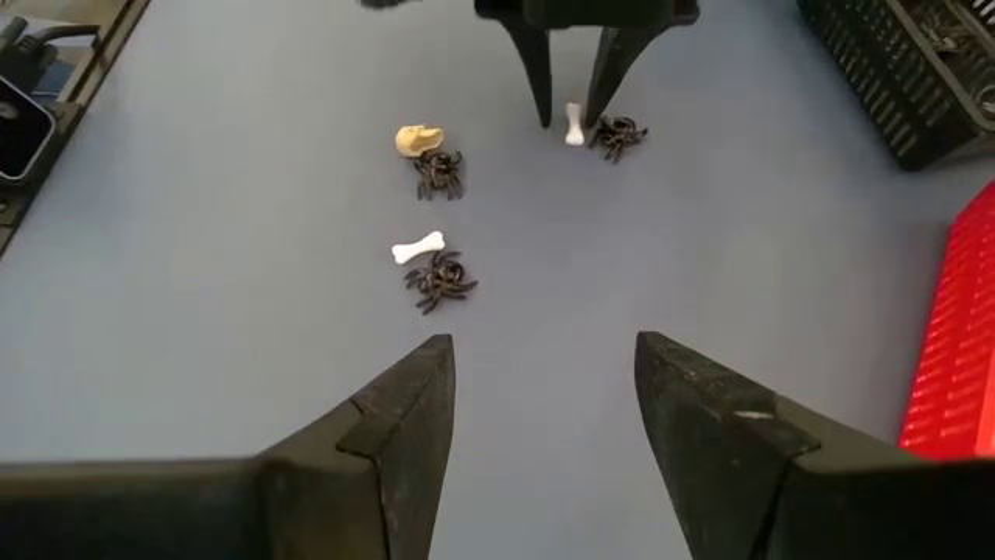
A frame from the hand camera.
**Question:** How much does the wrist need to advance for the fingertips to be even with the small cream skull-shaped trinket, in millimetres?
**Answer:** ~172 millimeters

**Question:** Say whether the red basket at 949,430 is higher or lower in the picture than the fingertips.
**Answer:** lower

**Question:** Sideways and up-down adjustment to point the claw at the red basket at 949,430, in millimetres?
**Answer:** right 144 millimeters and down 53 millimeters

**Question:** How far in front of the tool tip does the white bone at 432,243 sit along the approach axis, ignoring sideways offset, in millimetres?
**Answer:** ~138 millimeters

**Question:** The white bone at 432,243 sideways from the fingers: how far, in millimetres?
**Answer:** left 41 millimeters

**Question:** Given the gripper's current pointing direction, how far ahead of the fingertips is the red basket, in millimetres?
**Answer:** ~46 millimeters

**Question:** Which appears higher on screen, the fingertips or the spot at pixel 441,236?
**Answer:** the spot at pixel 441,236

